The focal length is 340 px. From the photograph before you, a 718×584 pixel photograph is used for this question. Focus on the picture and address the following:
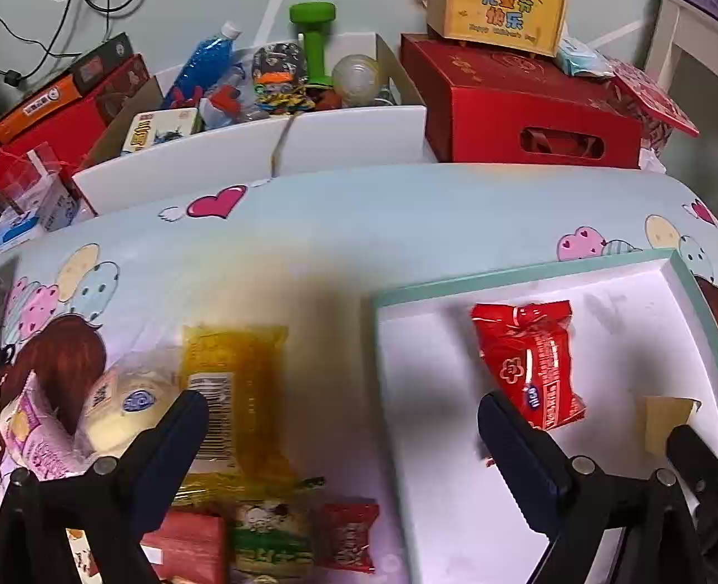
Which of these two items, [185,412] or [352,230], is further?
[352,230]

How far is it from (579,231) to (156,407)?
33.6cm

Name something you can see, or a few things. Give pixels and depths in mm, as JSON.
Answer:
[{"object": "tray", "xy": [538, 273], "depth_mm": 204}]

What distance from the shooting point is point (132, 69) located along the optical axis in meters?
0.39

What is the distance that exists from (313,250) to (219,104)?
1.044 feet

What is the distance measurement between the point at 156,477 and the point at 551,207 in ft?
1.09

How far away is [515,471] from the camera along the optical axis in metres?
0.08

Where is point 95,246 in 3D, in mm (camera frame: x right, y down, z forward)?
(-255, -46, 259)

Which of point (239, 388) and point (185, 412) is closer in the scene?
point (185, 412)

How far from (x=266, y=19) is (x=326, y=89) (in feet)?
0.65

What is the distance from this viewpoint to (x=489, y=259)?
0.24 meters

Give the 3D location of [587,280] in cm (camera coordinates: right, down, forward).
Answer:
(17.4, -0.9, 21.9)

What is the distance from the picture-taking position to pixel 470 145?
34.8cm

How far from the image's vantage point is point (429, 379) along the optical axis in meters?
0.19

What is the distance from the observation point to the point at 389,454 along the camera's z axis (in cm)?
17.2

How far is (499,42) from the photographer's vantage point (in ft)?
1.27

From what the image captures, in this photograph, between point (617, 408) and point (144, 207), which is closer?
point (617, 408)

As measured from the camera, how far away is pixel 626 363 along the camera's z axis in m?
0.19
